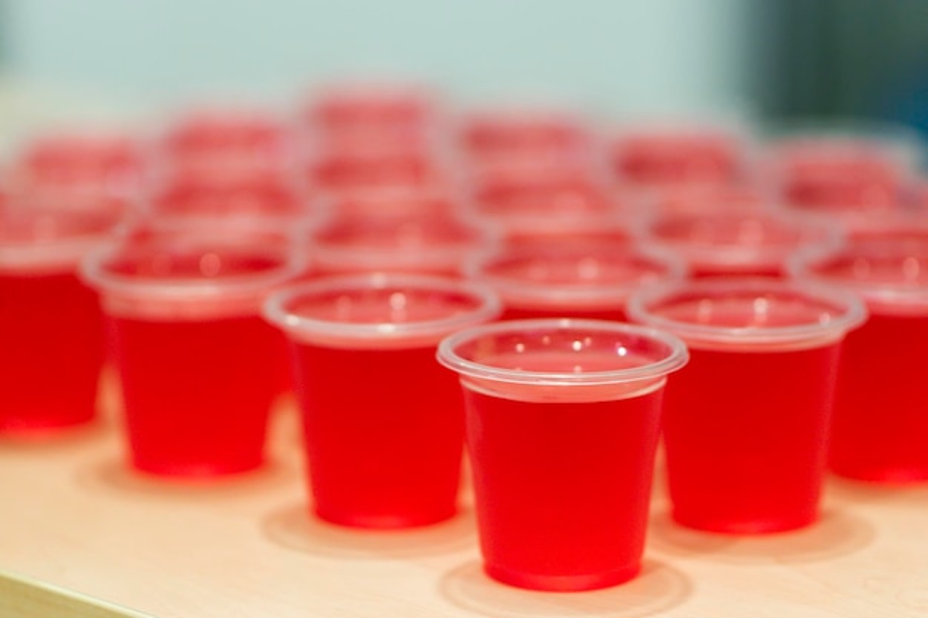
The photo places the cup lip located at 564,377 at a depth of 0.57 meters.
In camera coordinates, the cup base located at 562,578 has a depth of 0.59 meters.
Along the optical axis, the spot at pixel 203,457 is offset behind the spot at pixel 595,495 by 0.11 meters.
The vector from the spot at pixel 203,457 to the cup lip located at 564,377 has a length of 0.15 meters.
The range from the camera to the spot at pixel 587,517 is 0.58 meters.
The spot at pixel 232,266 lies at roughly 0.73 meters from the camera.
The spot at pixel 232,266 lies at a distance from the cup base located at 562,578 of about 0.19 meters.
